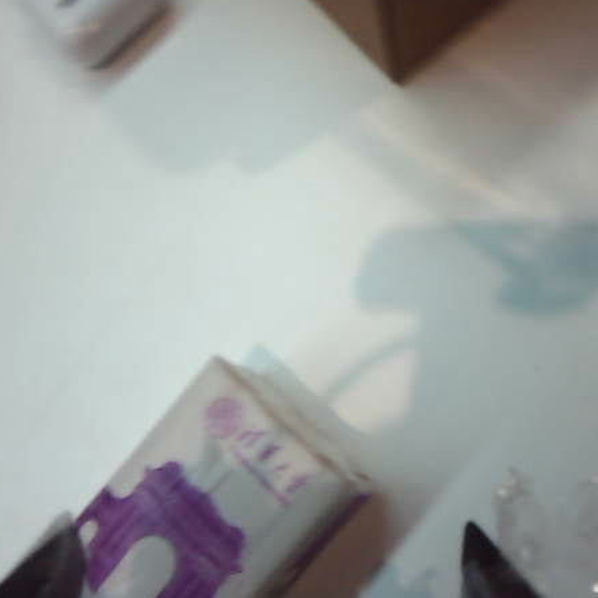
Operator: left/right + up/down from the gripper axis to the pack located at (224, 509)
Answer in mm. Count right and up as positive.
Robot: [-15, -33]
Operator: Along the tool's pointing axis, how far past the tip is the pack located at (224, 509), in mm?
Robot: 38
